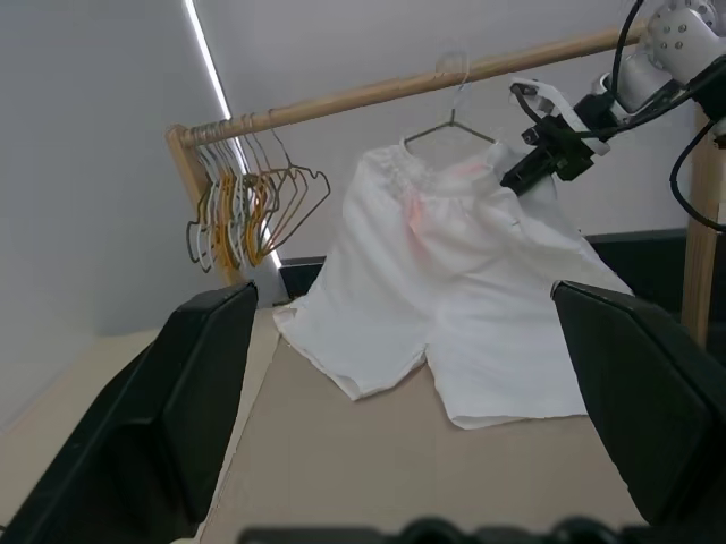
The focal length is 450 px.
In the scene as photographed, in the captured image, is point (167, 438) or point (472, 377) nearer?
point (167, 438)

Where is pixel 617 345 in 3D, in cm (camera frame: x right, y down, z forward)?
(4.6, 1.3, 8.0)

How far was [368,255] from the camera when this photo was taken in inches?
24.07

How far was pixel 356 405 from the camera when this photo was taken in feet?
1.686

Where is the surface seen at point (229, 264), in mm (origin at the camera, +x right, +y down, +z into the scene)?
(-199, -13, 674)

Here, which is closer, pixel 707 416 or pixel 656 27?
pixel 707 416

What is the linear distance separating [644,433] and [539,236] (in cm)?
46.0

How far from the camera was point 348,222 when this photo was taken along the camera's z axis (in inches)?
24.80

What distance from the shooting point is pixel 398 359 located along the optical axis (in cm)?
55.7

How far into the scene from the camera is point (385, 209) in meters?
0.607

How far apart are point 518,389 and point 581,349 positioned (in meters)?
0.411

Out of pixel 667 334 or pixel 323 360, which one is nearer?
pixel 667 334

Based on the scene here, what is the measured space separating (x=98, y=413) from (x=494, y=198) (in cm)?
51.0

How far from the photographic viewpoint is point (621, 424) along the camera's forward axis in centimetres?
7.9

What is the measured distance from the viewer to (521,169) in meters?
0.491

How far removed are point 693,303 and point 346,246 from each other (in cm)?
54.8

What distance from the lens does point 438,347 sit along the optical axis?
55.4cm

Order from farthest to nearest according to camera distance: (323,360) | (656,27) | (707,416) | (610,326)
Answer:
(323,360) → (656,27) → (610,326) → (707,416)

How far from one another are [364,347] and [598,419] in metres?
0.516

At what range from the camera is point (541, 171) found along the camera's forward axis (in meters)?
0.480

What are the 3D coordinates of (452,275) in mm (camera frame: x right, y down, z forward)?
(116, 3, 576)

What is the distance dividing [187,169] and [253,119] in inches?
5.70

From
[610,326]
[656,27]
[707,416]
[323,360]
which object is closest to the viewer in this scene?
[707,416]
